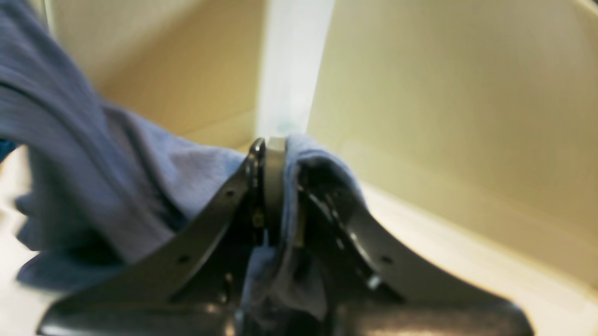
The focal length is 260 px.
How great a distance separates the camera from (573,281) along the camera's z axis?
43.5 cm

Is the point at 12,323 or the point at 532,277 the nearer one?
the point at 12,323

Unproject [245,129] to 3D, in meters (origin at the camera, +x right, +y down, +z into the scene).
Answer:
(-0.126, -0.095, 0.618)

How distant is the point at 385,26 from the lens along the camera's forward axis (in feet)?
1.371

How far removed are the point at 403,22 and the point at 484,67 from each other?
139 millimetres

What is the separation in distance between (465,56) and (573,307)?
441mm

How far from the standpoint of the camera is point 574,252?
0.417m

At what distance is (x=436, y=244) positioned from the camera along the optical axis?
1.520 ft

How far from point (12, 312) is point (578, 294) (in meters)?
0.800

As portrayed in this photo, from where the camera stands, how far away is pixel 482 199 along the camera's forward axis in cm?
46.1

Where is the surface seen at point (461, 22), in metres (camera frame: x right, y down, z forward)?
(0.234, -0.209, 0.363)

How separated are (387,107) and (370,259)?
0.466 meters

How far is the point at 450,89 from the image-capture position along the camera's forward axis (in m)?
0.412

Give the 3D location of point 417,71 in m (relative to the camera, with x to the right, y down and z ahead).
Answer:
(0.199, -0.161, 0.423)

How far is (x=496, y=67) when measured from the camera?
0.370 meters

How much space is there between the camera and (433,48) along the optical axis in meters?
0.397

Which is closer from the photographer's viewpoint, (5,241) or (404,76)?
(5,241)

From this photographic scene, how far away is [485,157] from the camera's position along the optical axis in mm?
431

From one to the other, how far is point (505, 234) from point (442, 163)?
17.1 centimetres

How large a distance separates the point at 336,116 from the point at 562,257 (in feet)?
1.535

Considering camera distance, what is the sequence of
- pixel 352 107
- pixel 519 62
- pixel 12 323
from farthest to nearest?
pixel 352 107, pixel 519 62, pixel 12 323

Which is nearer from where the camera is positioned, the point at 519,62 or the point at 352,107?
the point at 519,62

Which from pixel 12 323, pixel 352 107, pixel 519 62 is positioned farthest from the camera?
pixel 352 107
